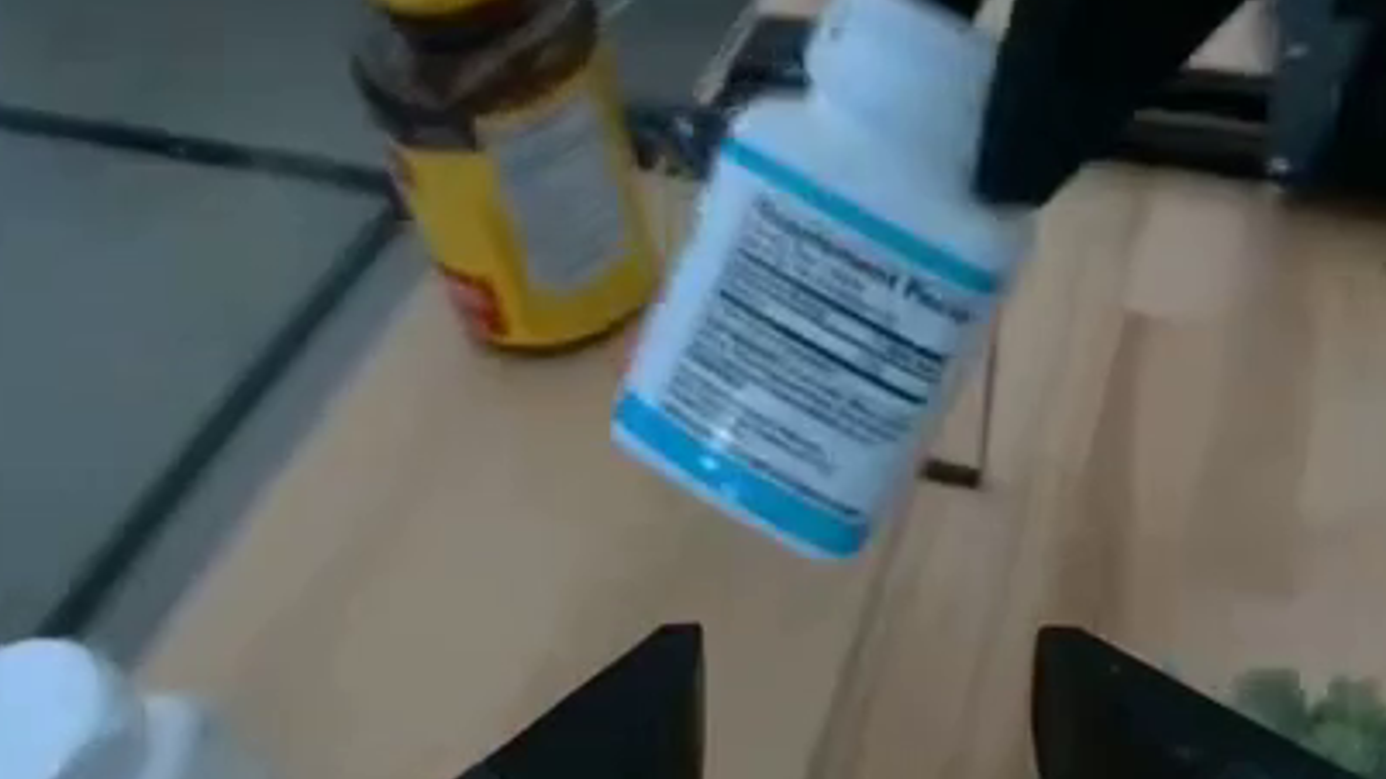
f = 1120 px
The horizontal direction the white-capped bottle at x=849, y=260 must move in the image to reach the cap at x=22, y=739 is left.
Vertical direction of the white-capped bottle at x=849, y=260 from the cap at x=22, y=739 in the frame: up
